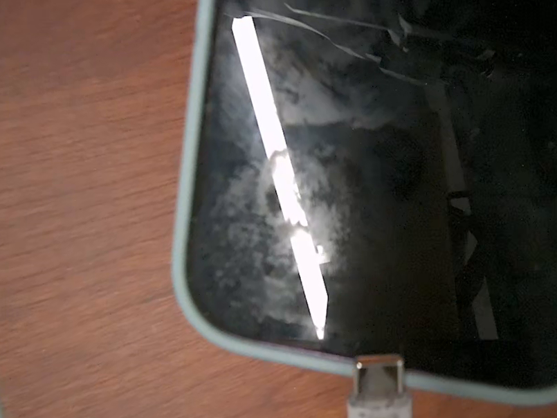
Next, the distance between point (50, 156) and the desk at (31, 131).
roughly 0.9 cm
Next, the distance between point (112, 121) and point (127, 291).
roughly 5.4 cm
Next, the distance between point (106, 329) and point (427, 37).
roughly 14.8 cm
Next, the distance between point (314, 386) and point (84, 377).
roughly 8.0 cm
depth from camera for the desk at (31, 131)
roughly 17.7 cm
